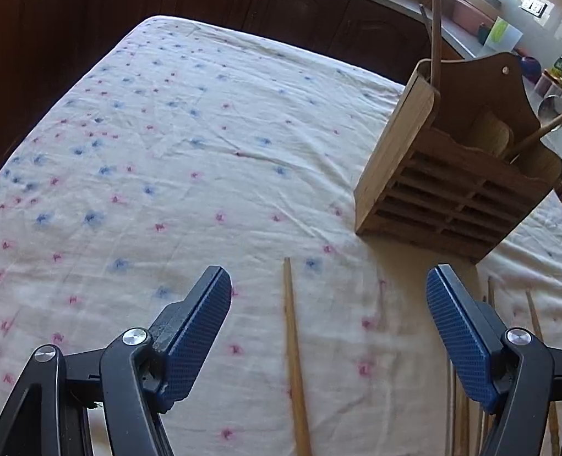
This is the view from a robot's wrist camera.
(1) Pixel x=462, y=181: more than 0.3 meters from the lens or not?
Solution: No
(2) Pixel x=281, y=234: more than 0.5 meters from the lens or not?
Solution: No
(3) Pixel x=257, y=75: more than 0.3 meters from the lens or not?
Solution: Yes
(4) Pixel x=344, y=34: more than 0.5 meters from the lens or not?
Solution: Yes
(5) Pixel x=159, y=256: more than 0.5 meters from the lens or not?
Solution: No
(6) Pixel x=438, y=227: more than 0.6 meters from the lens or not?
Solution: No
